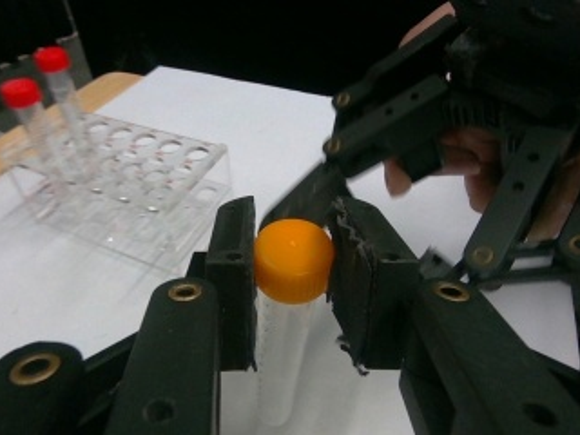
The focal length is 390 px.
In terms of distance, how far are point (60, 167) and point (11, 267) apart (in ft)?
0.308

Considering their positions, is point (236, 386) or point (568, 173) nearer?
point (568, 173)

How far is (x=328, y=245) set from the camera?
0.095 meters

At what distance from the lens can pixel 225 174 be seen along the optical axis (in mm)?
304

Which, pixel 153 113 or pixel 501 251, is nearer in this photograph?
pixel 501 251

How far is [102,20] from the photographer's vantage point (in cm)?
125.3

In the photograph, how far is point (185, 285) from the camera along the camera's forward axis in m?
0.073

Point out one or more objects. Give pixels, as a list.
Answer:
- clear rack (136, 182)

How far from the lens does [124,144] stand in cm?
29.1

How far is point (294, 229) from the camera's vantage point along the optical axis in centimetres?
9.7

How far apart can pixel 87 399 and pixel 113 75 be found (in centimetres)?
62.6

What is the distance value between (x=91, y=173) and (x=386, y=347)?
252 millimetres

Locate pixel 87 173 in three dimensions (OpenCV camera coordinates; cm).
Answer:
(-14.3, -3.1, 26.7)

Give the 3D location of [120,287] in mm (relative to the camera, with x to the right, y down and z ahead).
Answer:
(-125, 51, 281)

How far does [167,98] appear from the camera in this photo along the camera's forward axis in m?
0.487

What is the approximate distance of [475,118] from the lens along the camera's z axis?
0.496 feet

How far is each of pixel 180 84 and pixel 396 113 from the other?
0.431 m

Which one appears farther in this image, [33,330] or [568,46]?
[33,330]
